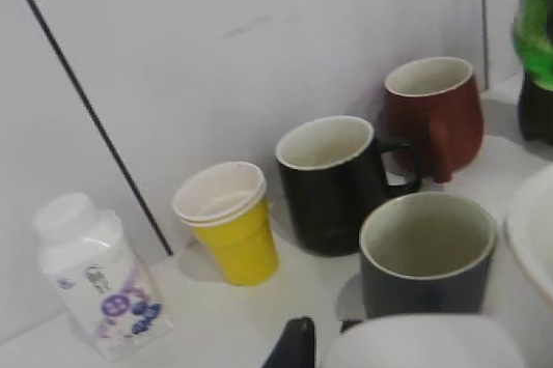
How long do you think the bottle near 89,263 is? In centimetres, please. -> 12
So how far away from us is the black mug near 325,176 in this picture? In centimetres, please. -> 38
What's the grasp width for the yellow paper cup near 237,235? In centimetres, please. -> 6
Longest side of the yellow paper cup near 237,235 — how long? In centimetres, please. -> 10
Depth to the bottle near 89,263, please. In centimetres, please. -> 35
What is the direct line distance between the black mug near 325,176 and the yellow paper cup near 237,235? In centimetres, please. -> 8
